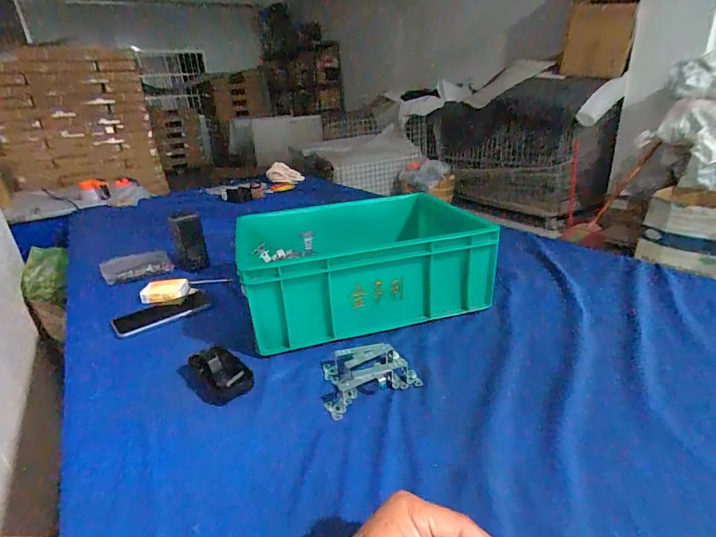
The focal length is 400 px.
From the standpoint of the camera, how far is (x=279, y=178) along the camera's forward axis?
1.928m

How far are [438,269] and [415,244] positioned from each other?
67 millimetres

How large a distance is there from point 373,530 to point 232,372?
32.1 centimetres

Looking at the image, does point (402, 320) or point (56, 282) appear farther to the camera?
point (56, 282)

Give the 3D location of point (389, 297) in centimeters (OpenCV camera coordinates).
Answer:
(5.0, 4.6, 62.5)

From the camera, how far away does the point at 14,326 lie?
1.230 m

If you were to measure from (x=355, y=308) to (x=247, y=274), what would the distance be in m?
0.174

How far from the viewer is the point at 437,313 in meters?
0.659

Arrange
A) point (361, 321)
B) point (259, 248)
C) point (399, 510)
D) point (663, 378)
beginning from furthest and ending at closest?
point (259, 248) → point (361, 321) → point (663, 378) → point (399, 510)

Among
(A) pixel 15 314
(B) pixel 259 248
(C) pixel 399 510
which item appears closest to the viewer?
(C) pixel 399 510

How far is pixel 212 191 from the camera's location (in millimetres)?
1686

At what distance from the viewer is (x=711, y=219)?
1.793m

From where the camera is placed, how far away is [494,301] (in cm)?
67.4

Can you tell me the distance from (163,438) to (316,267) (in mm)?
287

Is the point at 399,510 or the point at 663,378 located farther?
the point at 663,378

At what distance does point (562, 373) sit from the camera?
0.505 meters

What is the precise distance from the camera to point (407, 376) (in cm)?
52.4

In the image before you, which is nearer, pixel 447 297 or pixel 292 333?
pixel 292 333

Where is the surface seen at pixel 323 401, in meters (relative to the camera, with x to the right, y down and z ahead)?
(-0.043, 0.167, 0.499)

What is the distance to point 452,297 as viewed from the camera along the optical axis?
0.658 m

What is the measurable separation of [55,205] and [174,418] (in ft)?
6.044

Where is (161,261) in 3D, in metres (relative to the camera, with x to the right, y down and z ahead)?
(-0.474, -0.016, 0.961)

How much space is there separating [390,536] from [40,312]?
4.908 ft
